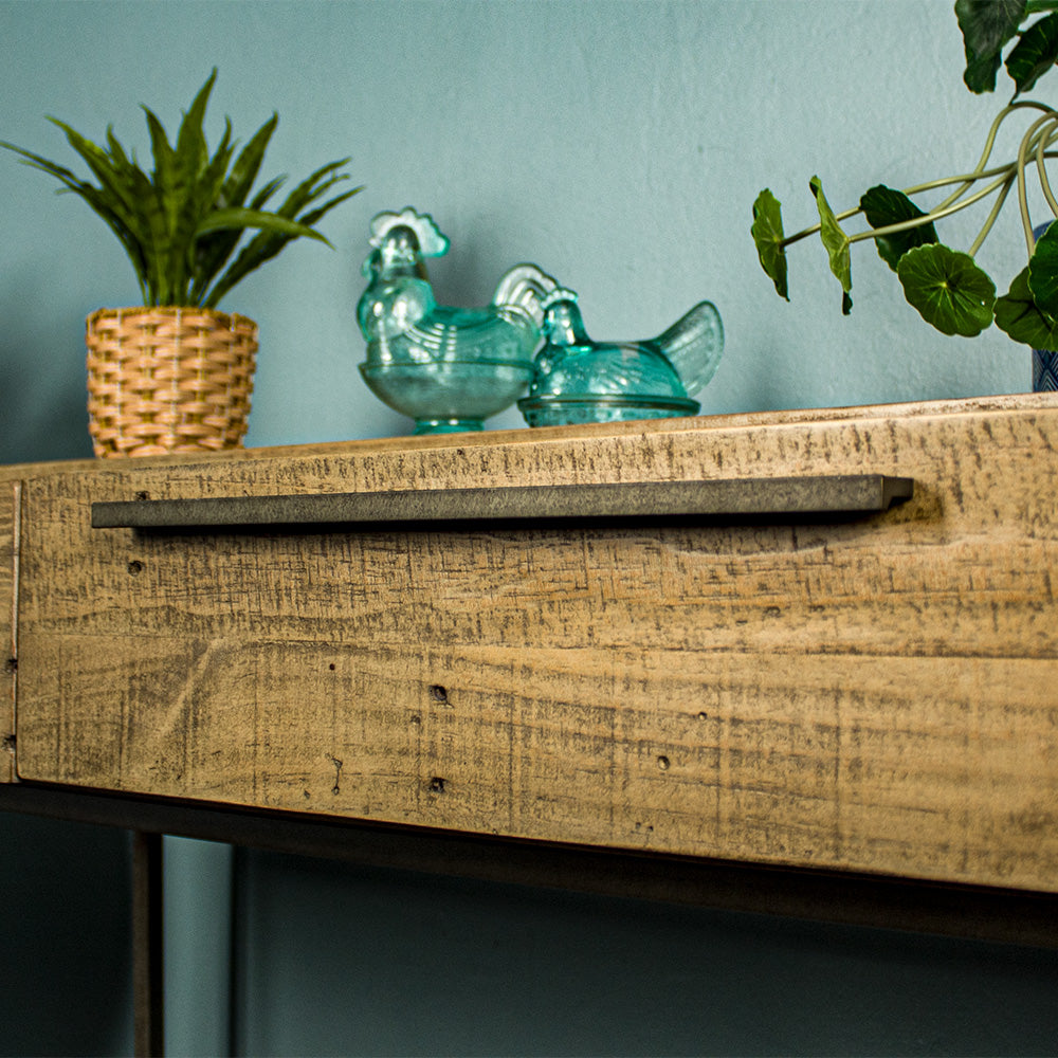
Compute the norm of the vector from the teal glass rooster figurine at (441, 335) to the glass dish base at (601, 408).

That's roughly 5 inches.

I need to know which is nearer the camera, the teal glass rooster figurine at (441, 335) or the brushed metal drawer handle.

It's the brushed metal drawer handle.

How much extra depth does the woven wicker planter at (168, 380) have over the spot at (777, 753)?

by 13 inches

